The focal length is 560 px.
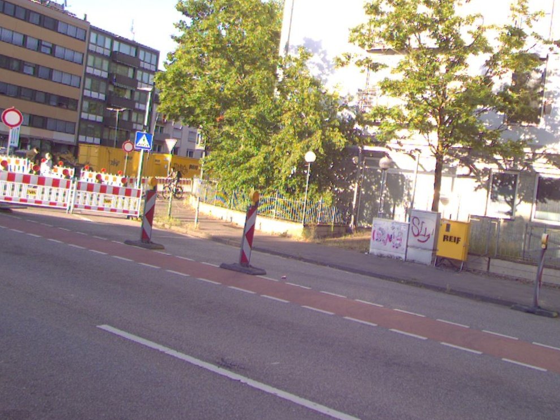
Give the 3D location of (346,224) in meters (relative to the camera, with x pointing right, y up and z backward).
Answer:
(2.70, -0.54, -22.41)

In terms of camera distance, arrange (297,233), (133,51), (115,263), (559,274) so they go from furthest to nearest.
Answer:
(133,51) → (297,233) → (559,274) → (115,263)

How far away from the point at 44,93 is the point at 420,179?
59856 millimetres

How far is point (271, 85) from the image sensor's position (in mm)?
20456

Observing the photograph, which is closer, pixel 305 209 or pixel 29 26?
pixel 305 209

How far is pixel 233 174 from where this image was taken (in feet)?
76.9

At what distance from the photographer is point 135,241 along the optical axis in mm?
13429

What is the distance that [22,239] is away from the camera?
11355 mm

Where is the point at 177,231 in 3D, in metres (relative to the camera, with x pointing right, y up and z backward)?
(-3.11, -0.63, -17.64)

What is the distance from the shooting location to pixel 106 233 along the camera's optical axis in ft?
47.2

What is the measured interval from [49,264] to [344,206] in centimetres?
1509

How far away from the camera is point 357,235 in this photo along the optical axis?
1970cm

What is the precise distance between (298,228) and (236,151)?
21.1ft

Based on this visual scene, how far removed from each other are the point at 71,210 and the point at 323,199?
8700 mm

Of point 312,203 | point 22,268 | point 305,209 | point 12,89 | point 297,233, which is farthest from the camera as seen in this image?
point 12,89

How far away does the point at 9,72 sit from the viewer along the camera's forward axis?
65.5m

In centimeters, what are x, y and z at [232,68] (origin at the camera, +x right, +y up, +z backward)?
(-190, 561, -2325)

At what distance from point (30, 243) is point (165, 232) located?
6.26 metres

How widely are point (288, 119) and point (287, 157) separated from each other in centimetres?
139

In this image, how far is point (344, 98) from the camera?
2275cm

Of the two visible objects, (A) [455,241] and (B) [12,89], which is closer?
(A) [455,241]

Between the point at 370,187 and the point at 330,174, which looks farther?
the point at 370,187

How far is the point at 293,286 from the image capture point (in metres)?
9.58
